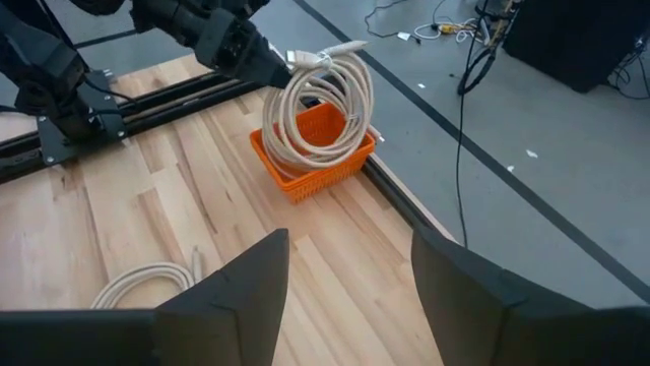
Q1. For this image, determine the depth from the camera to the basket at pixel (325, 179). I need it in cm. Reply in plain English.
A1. It's roughly 48.4cm from the lens.

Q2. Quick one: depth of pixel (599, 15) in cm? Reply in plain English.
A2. Estimated at 170.2cm.

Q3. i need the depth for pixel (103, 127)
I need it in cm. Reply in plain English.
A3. Its depth is about 54.7cm.

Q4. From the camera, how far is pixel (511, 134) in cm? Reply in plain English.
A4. Approximately 175.2cm.

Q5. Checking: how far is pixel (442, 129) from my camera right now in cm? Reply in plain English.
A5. Around 176.6cm.

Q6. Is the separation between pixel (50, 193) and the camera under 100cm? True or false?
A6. True.

